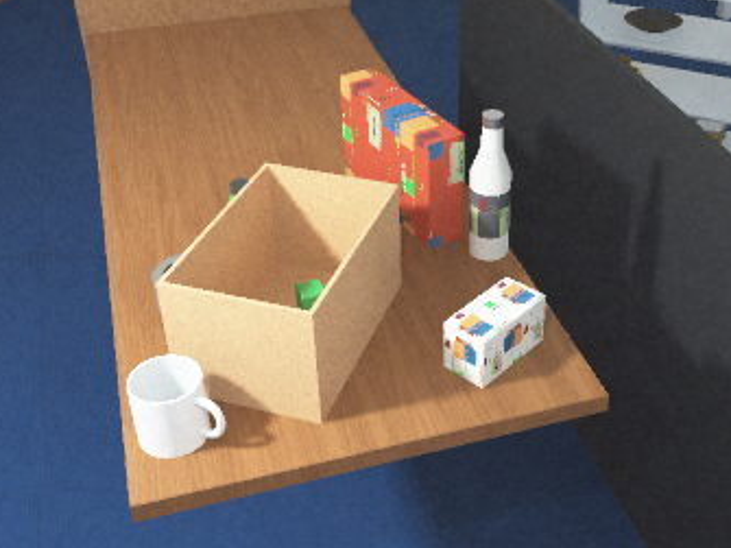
Looking at this photo, is the bottle near column 489, row 193 or the mug near column 177, row 418 farther from where the picture was taken?
[A] the bottle
[B] the mug

[A] the bottle

Looking at this photo, is the box near column 494, row 330 or the spot at pixel column 413, row 151 farther from where the picture was taken?
[A] the box near column 494, row 330
[B] the spot at pixel column 413, row 151

[B] the spot at pixel column 413, row 151

Looking at this photo, is the spot at pixel column 304, row 186 or the spot at pixel column 627, row 472 farther from where the picture was taken?
[A] the spot at pixel column 304, row 186
[B] the spot at pixel column 627, row 472

[B] the spot at pixel column 627, row 472

What's the distance from my viewpoint to the spot at pixel column 345, row 330?
[A] 28 cm
[B] 275 cm
[C] 128 cm
[D] 60 cm

[C] 128 cm

What is the distance between the camera and the spot at pixel column 478, row 350?
[A] 126 cm
[B] 73 cm

[A] 126 cm

How far does the camera sit from the spot at pixel column 524, row 339?
[A] 28 cm
[B] 292 cm
[C] 133 cm
[D] 61 cm

[C] 133 cm

